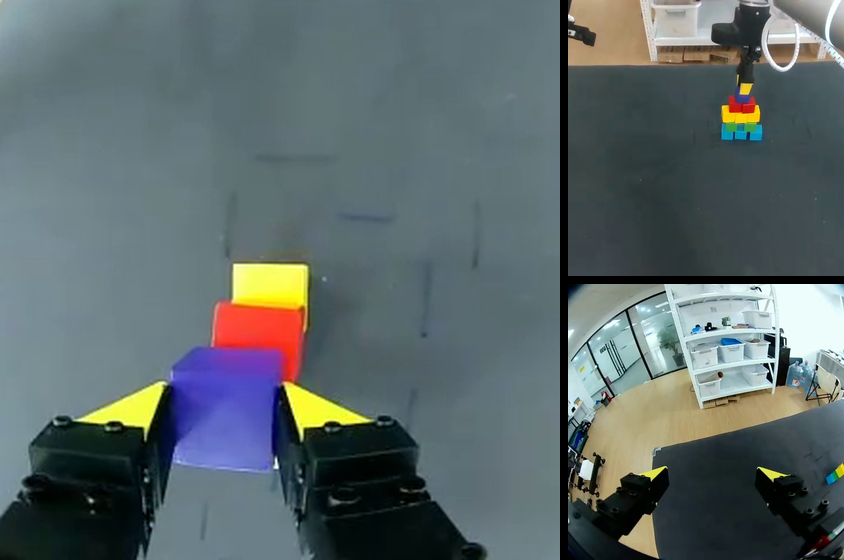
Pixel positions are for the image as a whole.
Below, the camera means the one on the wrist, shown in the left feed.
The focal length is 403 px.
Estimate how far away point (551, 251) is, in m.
0.209
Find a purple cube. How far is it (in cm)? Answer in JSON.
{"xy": [223, 412], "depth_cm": 10.2}
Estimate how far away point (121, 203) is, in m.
0.286
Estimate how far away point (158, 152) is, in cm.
28.3
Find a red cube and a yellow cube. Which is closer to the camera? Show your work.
Red cube: at (259, 338), depth ≈ 12.4 cm
Yellow cube: at (268, 287), depth ≈ 16.4 cm
Compare the depths: 12.4 < 16.4
Answer: red cube
